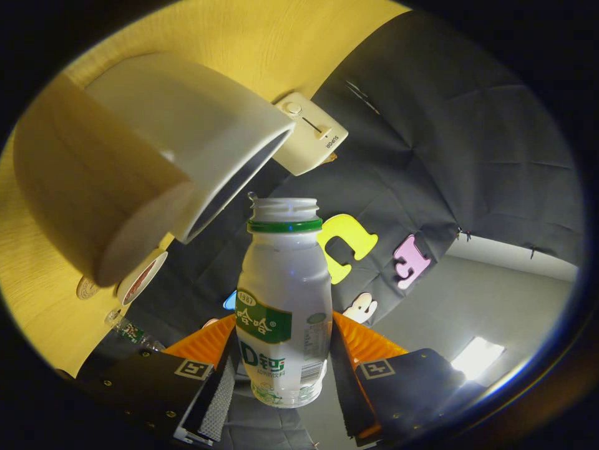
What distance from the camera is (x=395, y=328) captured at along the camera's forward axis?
1111 mm

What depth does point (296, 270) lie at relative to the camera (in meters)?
0.09

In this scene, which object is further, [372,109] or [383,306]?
[383,306]

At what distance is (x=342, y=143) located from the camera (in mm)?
821

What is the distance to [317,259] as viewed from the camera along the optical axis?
99 millimetres

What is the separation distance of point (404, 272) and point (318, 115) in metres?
1.03

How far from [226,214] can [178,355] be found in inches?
29.11

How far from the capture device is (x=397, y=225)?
0.96 m

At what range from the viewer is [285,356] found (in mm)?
89

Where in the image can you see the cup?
(159,162)

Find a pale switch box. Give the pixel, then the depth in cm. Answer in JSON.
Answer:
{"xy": [312, 134], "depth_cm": 37.6}

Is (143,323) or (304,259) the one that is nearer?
(304,259)

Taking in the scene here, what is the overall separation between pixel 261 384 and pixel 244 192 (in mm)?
749

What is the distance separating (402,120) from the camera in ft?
2.53

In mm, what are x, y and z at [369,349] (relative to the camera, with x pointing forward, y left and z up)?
(85, -38, -75)

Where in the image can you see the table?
(234,31)

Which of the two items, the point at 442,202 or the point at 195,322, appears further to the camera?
the point at 442,202

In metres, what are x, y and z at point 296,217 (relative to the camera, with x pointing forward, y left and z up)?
(0.095, 0.001, 0.004)

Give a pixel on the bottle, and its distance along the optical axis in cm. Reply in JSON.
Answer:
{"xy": [284, 307], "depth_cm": 8.7}

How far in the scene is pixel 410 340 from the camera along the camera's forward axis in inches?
42.45

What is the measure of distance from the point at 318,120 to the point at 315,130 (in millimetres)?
28
